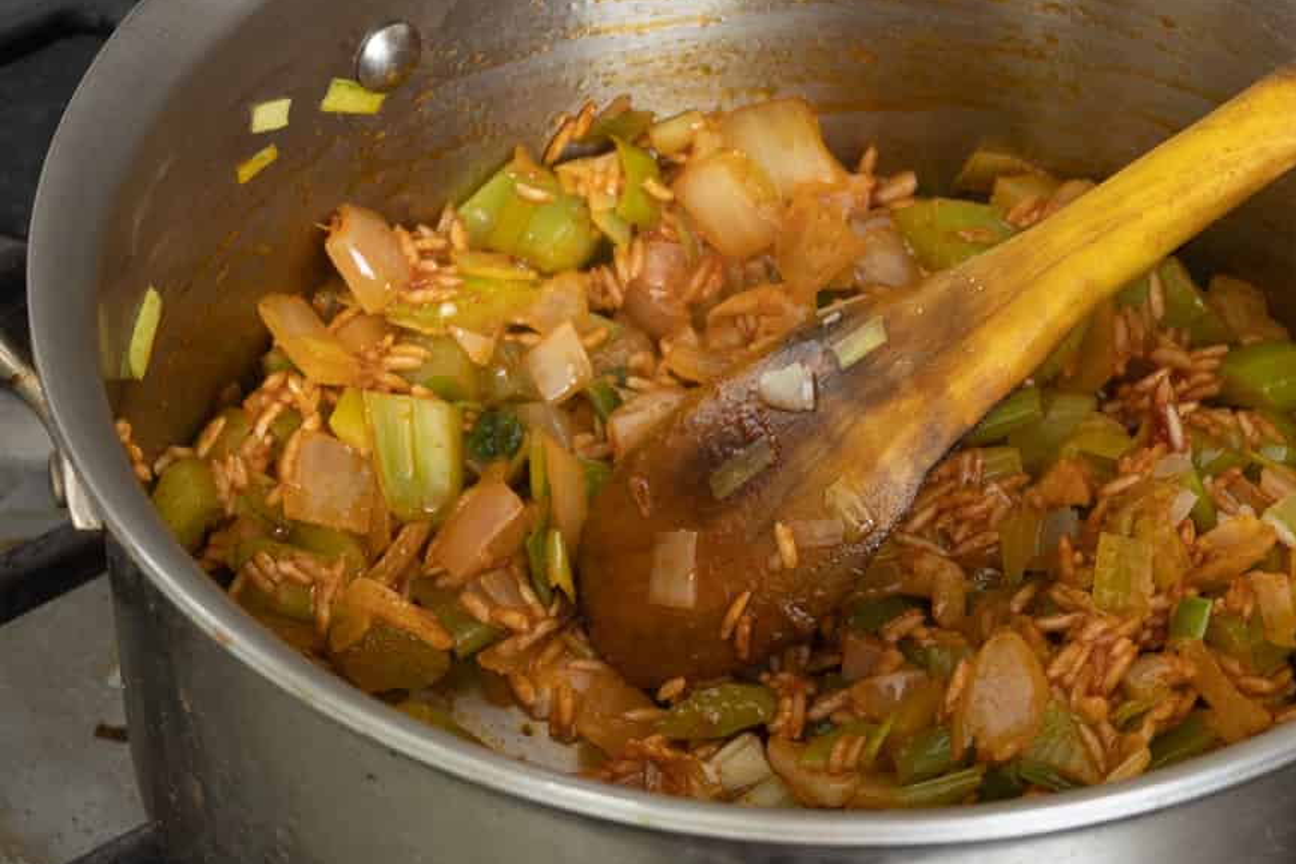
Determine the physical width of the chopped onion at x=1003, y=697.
0.011 m.
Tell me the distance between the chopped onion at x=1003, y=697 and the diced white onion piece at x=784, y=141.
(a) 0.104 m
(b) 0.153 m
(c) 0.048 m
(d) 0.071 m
a
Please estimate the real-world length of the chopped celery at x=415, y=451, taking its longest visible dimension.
0.018 m.
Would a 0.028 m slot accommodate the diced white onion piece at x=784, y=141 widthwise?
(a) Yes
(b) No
a
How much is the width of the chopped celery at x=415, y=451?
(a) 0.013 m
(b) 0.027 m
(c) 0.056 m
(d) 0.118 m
a
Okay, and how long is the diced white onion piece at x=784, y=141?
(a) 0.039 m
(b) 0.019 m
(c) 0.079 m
b
